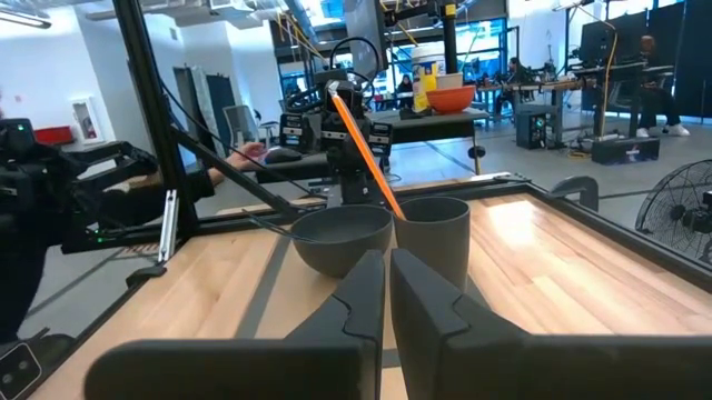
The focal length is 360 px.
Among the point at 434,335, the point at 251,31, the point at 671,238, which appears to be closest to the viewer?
the point at 434,335

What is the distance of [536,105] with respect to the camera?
15.742 feet

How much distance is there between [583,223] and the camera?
1.899 feet

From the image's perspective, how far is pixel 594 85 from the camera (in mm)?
3989

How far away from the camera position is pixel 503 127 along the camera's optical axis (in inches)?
224.33

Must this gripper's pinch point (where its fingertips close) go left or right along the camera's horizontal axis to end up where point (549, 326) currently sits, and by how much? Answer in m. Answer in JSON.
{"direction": "right", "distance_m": 0.191}

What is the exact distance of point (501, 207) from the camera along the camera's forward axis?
697 mm

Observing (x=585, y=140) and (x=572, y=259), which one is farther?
(x=585, y=140)

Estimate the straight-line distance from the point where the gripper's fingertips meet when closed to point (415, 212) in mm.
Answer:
291

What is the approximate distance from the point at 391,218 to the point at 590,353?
18.95 inches

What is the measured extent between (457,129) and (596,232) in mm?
547

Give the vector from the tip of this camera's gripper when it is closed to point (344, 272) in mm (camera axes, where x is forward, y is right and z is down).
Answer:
(367, -21, 75)

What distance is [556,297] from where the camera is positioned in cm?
41.0

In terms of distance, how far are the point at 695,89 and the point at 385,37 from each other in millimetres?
4654

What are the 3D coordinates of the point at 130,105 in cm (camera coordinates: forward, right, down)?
(465.6, -288.4, -126.4)

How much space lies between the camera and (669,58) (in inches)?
151.18

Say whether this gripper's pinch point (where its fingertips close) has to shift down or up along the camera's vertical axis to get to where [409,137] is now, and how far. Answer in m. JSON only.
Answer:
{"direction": "up", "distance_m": 0.205}

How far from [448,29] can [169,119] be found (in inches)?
41.58

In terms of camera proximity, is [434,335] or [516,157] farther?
[516,157]

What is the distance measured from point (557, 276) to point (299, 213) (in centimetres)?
49.6

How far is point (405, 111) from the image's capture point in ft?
3.790

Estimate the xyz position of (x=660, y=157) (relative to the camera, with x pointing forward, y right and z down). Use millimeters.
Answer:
(3598, 3102, -453)

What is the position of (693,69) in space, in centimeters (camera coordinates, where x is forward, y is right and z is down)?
(383.4, 365.3, -142.2)

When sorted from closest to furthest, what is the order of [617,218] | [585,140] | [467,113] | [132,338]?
[132,338] < [467,113] < [617,218] < [585,140]

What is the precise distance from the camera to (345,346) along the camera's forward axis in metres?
0.035

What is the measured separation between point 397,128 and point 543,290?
68.9 cm
